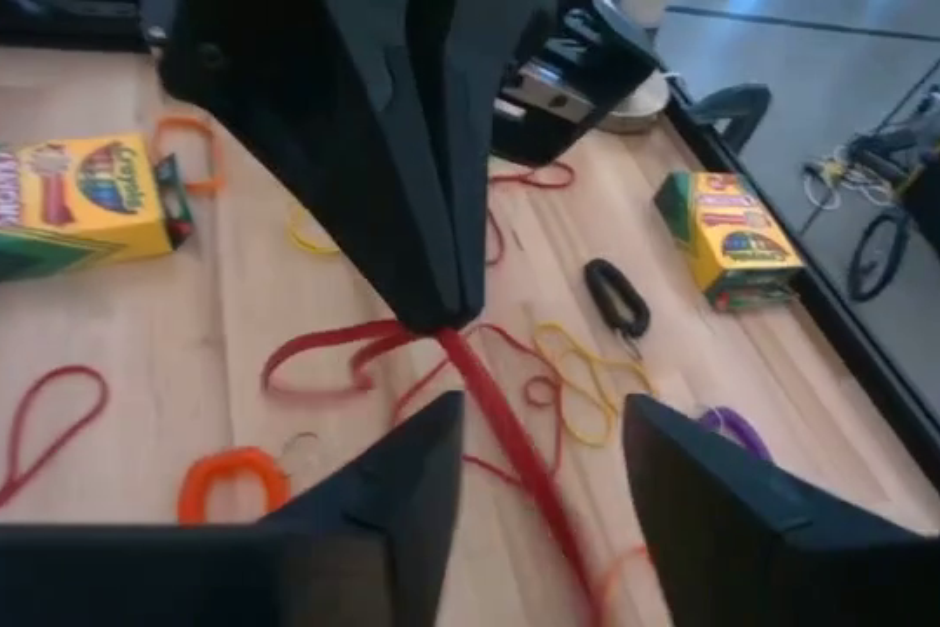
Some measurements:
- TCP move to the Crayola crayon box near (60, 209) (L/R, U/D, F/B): 23 cm left, then 1 cm up, then 19 cm forward
